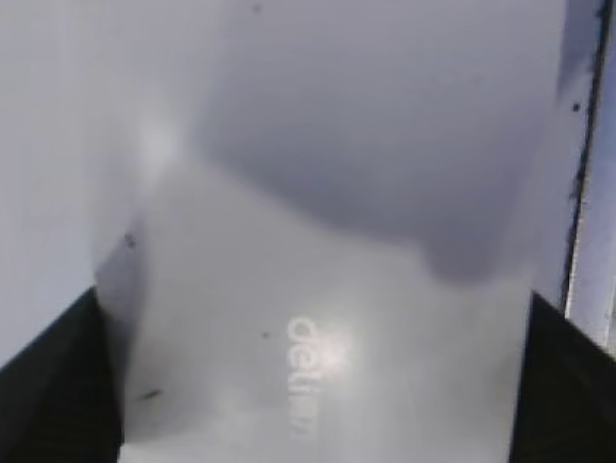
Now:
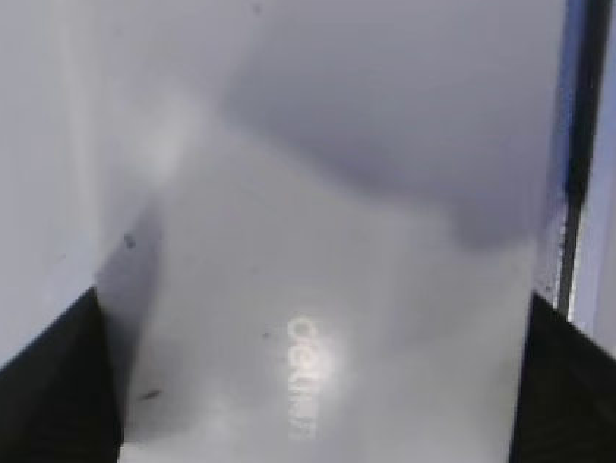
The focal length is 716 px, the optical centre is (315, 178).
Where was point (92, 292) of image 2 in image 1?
on the gripper
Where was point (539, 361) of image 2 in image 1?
on the gripper
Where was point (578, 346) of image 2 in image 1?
on the gripper
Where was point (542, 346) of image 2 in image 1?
on the gripper
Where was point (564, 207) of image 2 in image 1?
out of view
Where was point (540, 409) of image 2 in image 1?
on the gripper
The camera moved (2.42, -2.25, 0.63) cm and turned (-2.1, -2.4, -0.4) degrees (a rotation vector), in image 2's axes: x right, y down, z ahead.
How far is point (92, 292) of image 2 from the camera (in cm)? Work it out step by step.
In image 1: it moves with the camera, so can't triangulate
Depth ≈ 11.3 cm
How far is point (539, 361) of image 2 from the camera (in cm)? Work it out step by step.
In image 1: it moves with the camera, so can't triangulate
Depth ≈ 9.4 cm
